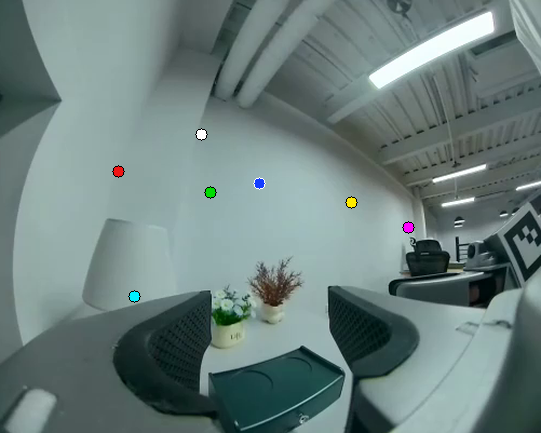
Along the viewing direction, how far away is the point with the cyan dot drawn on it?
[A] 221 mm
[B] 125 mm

A

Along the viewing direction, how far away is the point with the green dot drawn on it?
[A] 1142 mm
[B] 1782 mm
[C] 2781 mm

A

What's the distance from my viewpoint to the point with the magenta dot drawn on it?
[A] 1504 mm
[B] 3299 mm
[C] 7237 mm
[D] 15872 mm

B

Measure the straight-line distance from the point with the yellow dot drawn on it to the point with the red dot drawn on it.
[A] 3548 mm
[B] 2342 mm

B

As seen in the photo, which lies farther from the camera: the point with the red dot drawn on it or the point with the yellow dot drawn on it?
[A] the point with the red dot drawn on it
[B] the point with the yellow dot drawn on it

B

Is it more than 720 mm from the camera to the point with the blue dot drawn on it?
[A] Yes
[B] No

A

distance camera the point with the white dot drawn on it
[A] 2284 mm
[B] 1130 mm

B

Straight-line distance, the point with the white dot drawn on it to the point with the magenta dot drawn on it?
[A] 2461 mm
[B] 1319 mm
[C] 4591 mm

C

